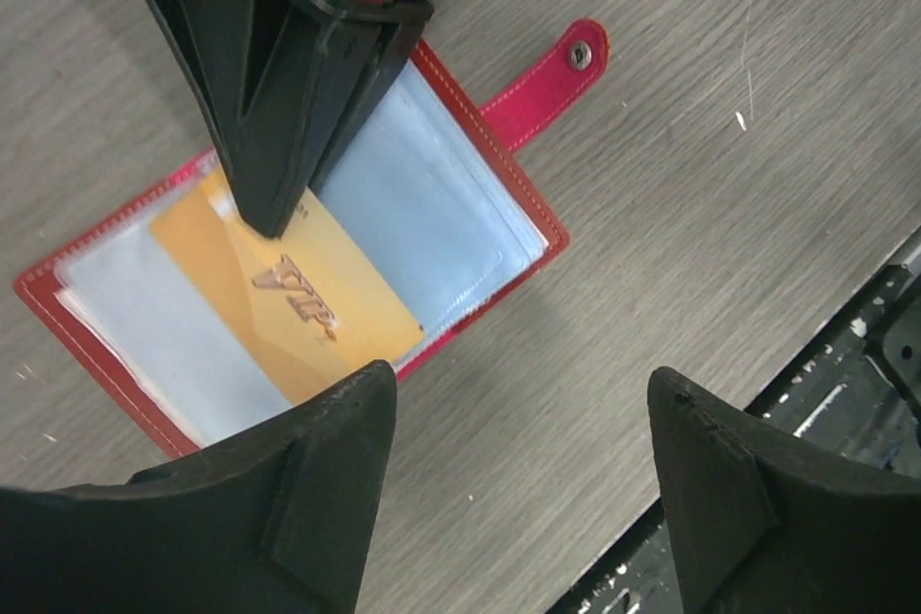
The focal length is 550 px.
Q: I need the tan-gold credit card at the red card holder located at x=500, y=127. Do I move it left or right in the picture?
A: Right.
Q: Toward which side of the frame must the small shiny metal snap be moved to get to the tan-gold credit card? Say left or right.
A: Left.
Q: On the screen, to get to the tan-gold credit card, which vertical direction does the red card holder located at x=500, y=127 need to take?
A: Down.
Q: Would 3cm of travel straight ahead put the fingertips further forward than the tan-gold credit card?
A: Nope.
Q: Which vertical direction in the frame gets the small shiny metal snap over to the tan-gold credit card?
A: Down.
